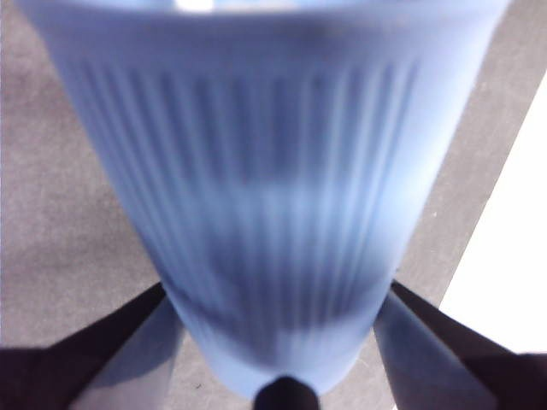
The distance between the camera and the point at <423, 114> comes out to 6 cm.
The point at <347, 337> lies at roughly 10 cm from the camera.
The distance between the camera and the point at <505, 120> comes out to 56 cm.
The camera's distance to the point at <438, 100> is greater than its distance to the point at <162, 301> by 5 cm.
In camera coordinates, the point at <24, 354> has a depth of 6 cm.
